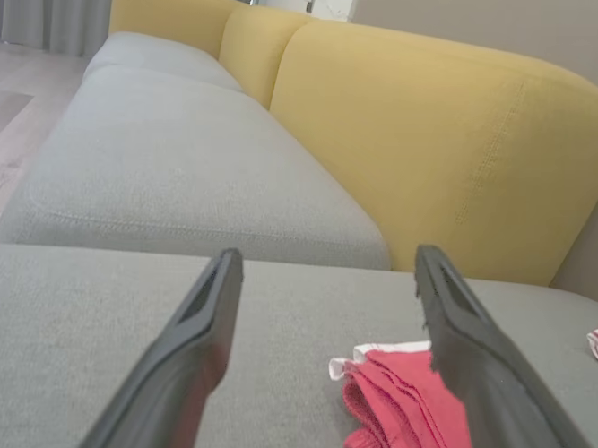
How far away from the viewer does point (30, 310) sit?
0.317 meters.

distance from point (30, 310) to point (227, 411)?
0.162 meters.

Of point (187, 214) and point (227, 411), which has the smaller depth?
Point (227, 411).

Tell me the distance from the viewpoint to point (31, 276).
0.358 meters.

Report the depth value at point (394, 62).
0.897 meters.

